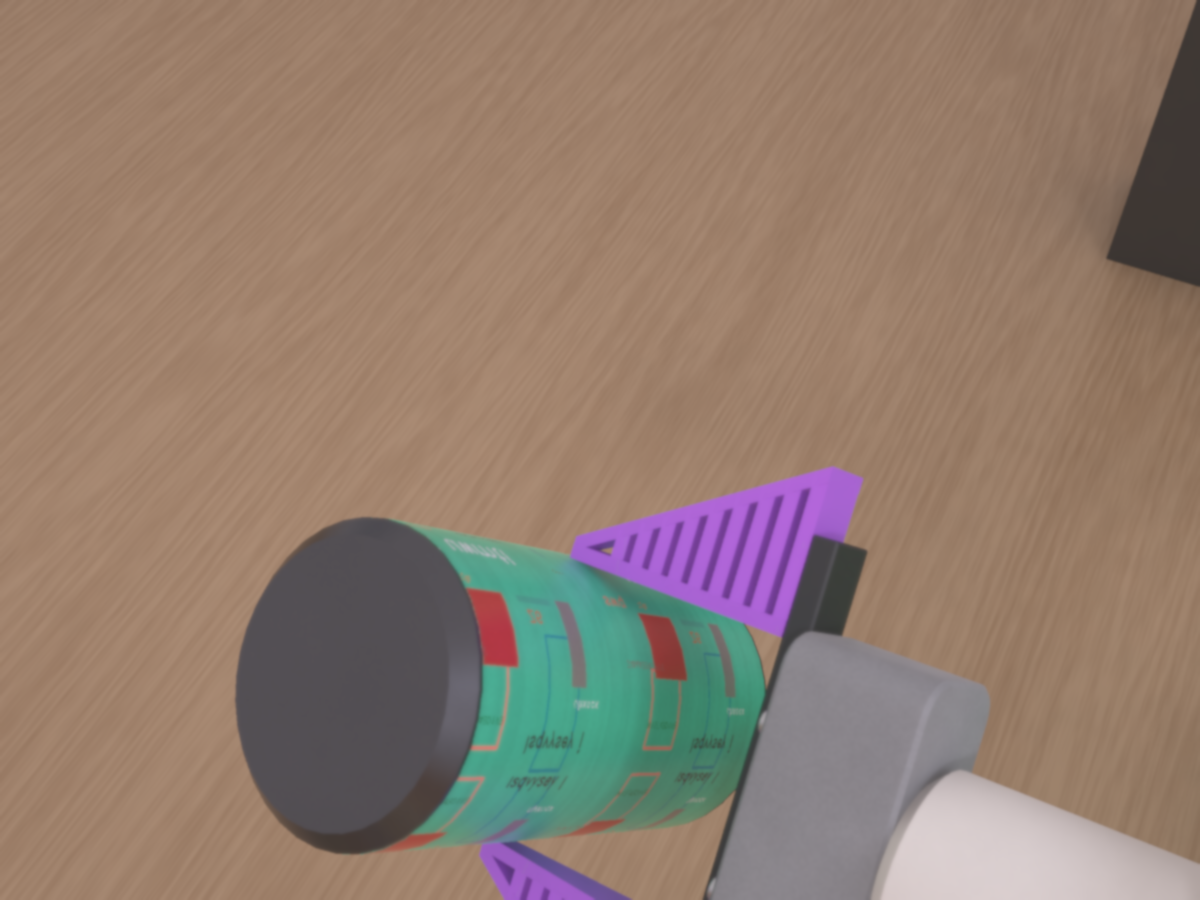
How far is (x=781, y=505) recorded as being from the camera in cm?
28.2

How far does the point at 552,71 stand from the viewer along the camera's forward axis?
2.317 meters

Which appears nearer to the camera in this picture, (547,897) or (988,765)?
(547,897)

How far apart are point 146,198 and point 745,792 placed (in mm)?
2070

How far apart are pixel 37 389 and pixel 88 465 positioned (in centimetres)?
17.0

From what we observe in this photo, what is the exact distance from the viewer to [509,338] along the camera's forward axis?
1933 mm

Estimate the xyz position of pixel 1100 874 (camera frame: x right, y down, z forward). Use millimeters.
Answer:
(83, 70, 228)

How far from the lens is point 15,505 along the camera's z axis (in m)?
1.774

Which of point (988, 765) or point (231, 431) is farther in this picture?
point (231, 431)

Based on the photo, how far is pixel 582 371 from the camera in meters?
1.890

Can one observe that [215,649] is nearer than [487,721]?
No

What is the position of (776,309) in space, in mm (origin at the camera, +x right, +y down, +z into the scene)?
(251, -199, 1953)

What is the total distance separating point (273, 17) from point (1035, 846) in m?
2.446

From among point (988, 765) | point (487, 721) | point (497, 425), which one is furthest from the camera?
point (497, 425)

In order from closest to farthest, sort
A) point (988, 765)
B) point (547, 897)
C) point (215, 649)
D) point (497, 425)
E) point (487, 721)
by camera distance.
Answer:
point (487, 721)
point (547, 897)
point (988, 765)
point (215, 649)
point (497, 425)

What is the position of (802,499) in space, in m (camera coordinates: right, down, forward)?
(0.041, 0.010, 0.281)

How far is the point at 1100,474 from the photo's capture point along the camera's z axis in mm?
1754

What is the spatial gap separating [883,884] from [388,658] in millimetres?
100

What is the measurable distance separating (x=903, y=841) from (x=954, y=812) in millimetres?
11

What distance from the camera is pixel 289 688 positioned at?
0.276 meters

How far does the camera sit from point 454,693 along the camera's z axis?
0.253m

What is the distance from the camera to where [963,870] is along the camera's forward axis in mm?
236

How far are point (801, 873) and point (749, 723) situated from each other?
0.279 ft
